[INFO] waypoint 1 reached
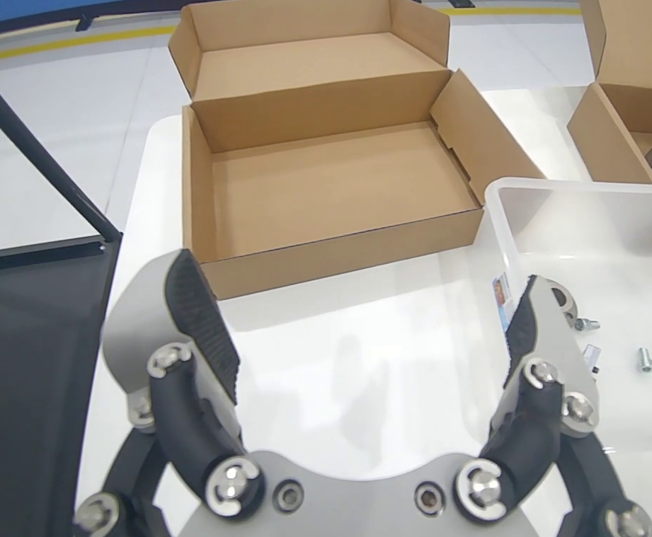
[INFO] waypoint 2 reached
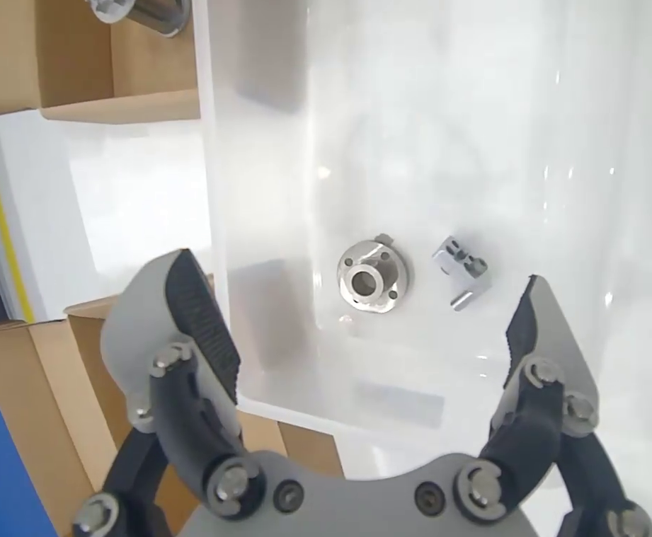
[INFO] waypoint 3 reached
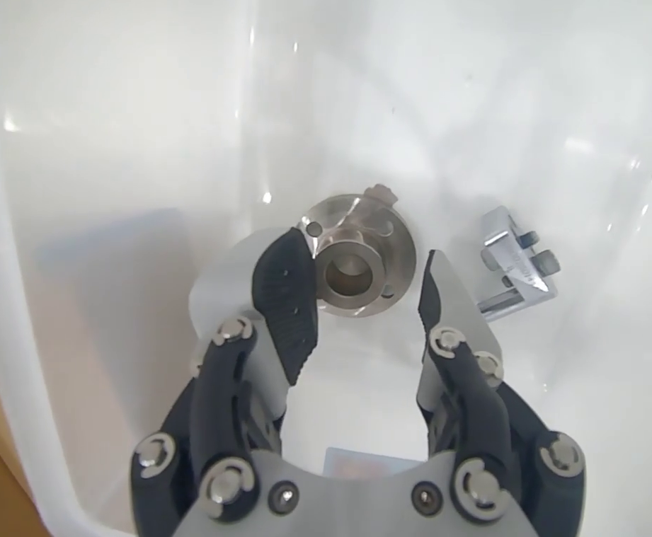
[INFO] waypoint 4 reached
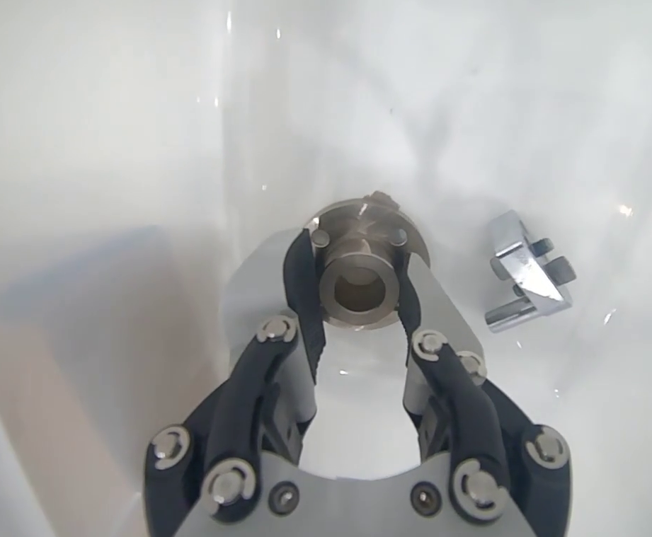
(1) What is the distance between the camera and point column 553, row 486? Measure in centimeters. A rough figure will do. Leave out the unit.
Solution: 6
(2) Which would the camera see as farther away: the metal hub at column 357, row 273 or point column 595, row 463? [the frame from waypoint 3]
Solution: point column 595, row 463
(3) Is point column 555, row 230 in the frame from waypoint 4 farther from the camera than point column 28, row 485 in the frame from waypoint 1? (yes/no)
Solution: no
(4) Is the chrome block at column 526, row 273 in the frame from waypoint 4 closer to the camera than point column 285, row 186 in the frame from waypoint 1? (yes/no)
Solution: yes
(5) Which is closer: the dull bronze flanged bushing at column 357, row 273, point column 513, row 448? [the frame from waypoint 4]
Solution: point column 513, row 448
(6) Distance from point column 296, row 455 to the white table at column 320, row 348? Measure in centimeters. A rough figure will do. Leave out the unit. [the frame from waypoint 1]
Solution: 8
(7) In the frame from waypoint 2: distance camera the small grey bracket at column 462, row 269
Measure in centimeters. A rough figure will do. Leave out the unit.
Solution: 23
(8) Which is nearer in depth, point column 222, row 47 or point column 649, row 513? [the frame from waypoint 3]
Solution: point column 222, row 47
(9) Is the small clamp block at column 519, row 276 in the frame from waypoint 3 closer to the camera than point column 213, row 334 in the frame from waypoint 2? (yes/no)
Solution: no
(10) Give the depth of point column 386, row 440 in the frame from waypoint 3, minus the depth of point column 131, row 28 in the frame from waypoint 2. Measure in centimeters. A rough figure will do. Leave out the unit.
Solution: -9
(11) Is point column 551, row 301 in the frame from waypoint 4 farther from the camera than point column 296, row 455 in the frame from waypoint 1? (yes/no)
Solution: no
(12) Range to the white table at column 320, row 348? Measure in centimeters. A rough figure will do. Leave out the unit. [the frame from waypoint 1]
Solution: 30
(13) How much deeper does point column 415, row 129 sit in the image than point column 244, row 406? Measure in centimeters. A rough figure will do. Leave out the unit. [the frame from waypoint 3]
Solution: 5
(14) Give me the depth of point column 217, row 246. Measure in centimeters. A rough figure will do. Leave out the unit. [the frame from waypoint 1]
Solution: 35
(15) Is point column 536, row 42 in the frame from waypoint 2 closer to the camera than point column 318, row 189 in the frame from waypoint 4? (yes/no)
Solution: no
